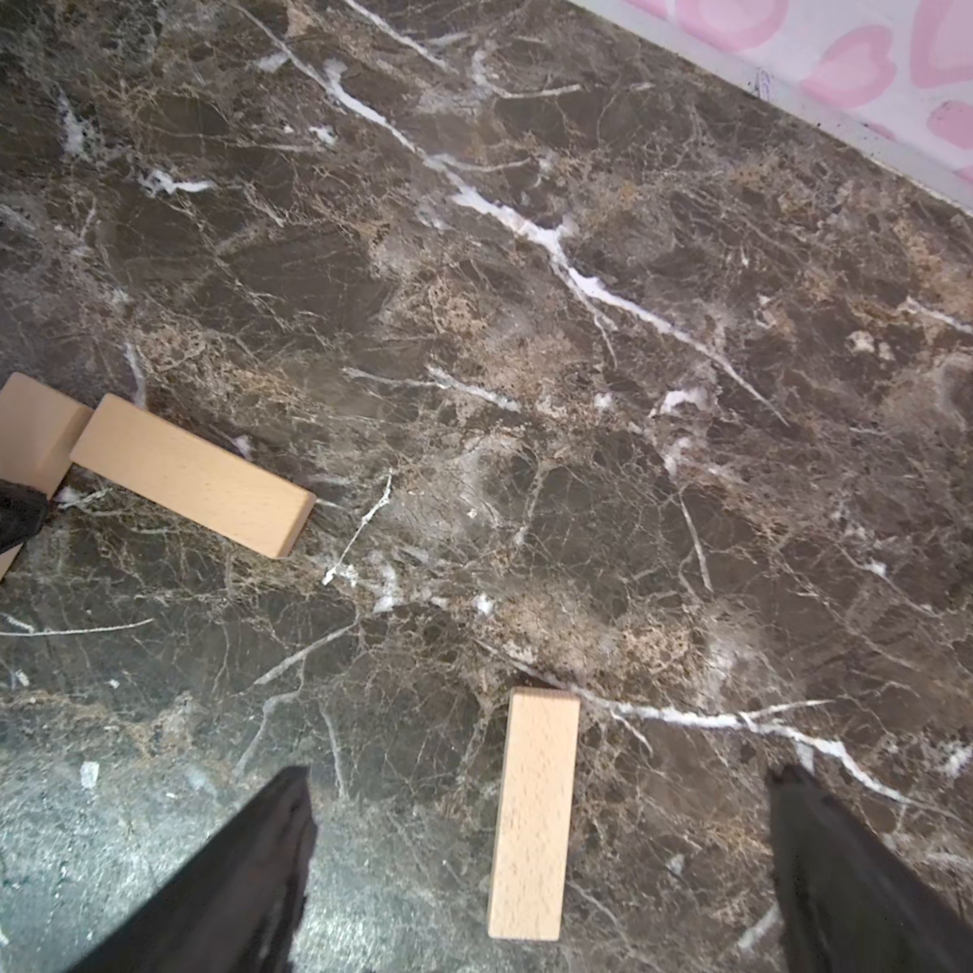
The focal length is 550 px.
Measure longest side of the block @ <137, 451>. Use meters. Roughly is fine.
0.09 m
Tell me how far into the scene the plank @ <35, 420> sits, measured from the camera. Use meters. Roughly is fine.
0.22 m
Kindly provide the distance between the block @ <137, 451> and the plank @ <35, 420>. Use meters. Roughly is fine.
0.04 m
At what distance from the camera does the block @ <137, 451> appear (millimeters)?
221 mm
